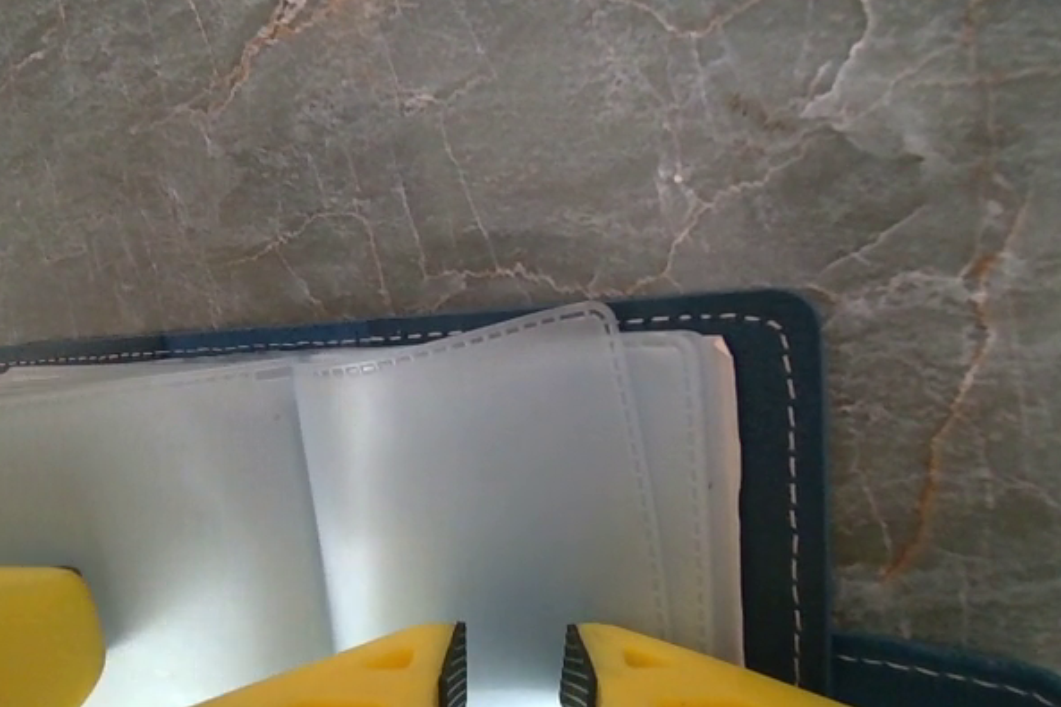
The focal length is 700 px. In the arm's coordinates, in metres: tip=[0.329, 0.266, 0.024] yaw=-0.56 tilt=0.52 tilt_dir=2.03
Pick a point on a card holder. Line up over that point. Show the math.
Card holder: pixel (779, 485)
Where the gripper would land: (525, 646)
Offset right in the picture ~ 0.031 m
Offset up in the picture ~ 0.026 m
Picture right, in the arm's axes = (cos(yaw), sin(yaw)) = (cos(-0.56), sin(-0.56)) = (0.847, -0.531)
Picture up, in the arm's axes = (-sin(yaw), cos(yaw)) = (0.531, 0.847)
Move = offset right * picture right + offset up * picture up = 0.031 * (0.847, -0.531) + 0.026 * (0.531, 0.847) = (0.040, 0.006) m
Goal = tip + move = (0.329, 0.266) + (0.040, 0.006) = (0.369, 0.272) m
Length of the move = sqrt(0.040**2 + 0.006**2) = 0.040 m
Lined up to begin with (within 0.02 m)? 0.040 >= 0.02, so no
